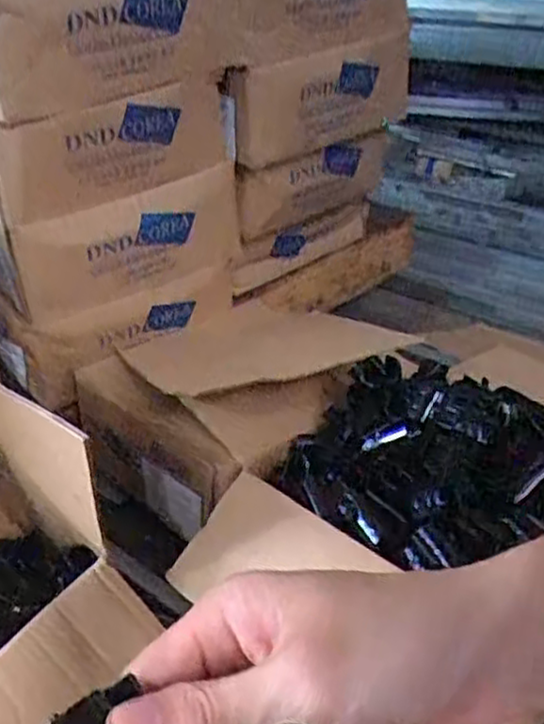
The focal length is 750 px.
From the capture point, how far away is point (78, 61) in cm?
81.5

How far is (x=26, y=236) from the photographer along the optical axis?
2.828ft

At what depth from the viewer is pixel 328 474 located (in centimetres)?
75.1

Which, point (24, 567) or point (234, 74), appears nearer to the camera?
point (24, 567)

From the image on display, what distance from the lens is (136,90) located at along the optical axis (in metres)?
0.897

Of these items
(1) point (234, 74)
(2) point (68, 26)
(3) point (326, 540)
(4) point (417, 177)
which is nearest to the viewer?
(3) point (326, 540)

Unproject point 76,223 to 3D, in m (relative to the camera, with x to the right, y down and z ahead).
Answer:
(-0.236, -0.168, 0.901)

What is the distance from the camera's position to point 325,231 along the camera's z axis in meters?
1.333

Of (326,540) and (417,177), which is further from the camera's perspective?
(417,177)

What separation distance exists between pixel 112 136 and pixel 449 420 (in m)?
0.517

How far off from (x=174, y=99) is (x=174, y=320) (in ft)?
0.945

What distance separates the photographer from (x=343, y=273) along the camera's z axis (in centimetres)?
142.6

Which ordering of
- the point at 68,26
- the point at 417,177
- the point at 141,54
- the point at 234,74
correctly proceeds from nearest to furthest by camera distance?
the point at 68,26
the point at 141,54
the point at 234,74
the point at 417,177

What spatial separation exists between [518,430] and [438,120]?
2.161 meters

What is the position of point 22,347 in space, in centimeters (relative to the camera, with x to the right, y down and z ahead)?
(-32.1, -1.9, 95.2)

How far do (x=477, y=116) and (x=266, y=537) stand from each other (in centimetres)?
210.5

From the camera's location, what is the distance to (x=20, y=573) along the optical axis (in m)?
0.781

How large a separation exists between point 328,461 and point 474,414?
0.151 m

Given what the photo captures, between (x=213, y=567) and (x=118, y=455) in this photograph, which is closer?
(x=213, y=567)

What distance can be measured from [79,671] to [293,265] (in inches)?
30.37

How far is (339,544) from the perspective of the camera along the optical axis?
686mm

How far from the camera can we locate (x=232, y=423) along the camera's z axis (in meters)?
0.850

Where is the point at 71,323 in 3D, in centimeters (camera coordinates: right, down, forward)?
(-25.6, -4.9, 94.9)
